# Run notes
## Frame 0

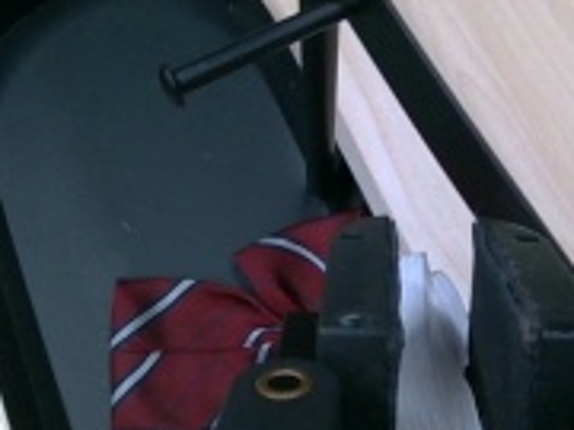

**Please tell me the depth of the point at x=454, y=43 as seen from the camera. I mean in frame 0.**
~352 millimeters

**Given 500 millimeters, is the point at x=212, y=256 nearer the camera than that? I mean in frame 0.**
Yes

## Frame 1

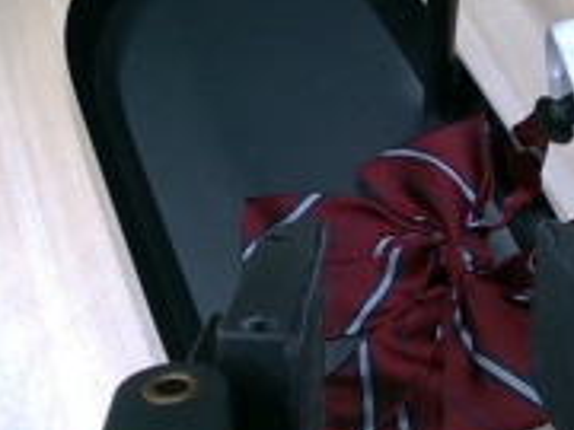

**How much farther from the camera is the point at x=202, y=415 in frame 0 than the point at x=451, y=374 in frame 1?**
42 millimeters

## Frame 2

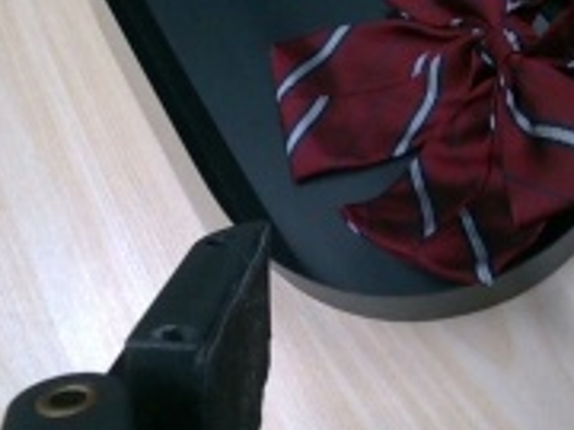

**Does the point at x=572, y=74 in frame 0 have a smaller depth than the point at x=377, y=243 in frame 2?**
No

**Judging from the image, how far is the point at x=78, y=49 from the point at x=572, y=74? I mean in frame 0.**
~247 millimeters

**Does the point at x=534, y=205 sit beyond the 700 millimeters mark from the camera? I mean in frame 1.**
No

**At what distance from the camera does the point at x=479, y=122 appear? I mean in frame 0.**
~335 millimeters

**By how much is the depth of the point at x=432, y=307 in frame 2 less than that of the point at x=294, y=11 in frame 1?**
127 millimeters

